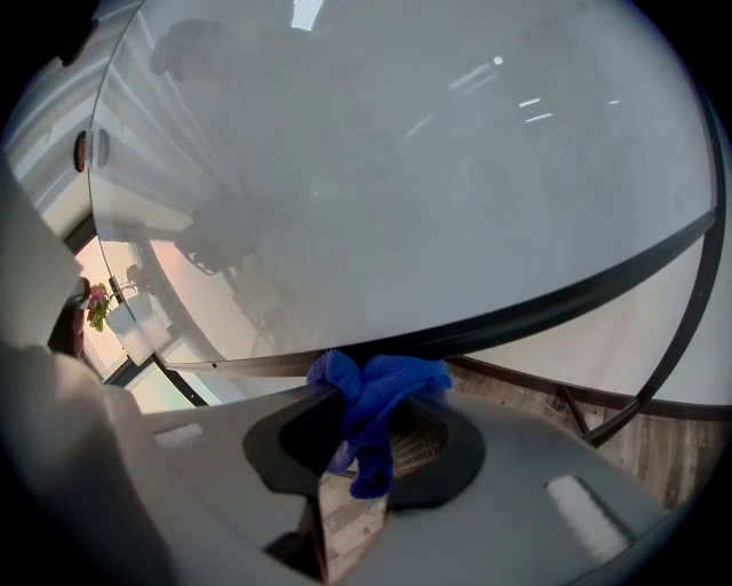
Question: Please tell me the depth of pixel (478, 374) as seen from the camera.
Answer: Somewhere near 79.3 centimetres.

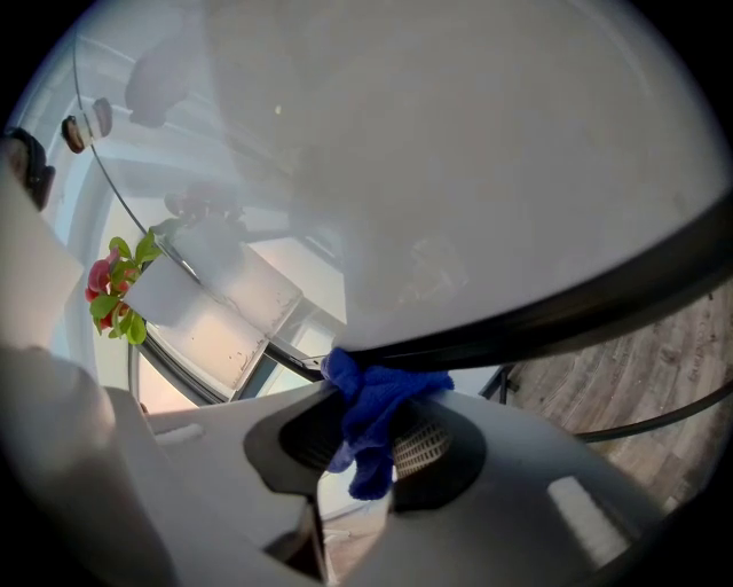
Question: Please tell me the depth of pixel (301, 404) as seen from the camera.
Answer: Somewhere near 6.7 centimetres.

